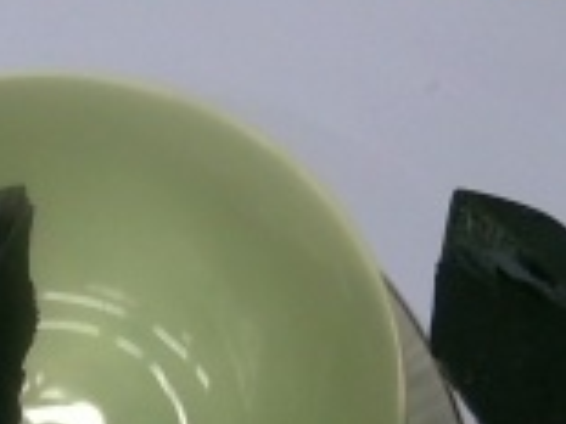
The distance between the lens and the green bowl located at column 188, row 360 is 19.1 cm.
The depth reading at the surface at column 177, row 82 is 28.0 cm.
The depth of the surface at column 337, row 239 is 15.4 cm.
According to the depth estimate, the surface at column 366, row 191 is 26.5 cm from the camera.
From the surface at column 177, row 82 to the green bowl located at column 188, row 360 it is 12.2 cm.
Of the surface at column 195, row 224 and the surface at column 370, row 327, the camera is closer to the surface at column 370, row 327.
